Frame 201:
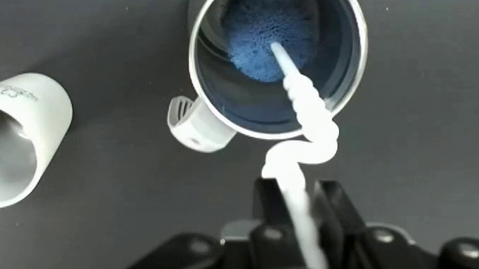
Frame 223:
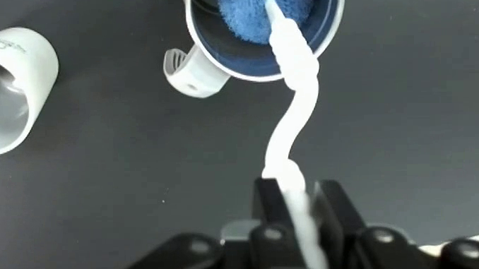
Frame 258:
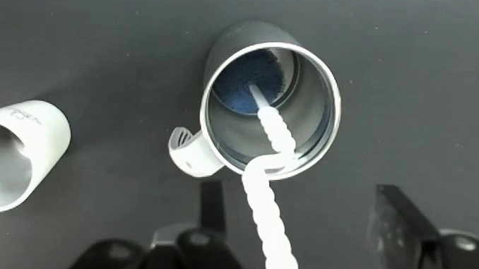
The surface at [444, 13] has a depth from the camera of 53.0 cm.
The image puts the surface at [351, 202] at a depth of 57.7 cm.
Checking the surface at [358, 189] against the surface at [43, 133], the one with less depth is the surface at [43, 133].
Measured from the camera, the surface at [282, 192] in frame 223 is 16.0 cm away.
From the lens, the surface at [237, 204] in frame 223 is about 59.1 cm away.
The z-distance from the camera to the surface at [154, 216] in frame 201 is 52.8 cm.
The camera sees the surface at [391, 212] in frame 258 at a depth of 15.3 cm.
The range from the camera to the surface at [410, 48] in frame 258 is 53.7 cm.
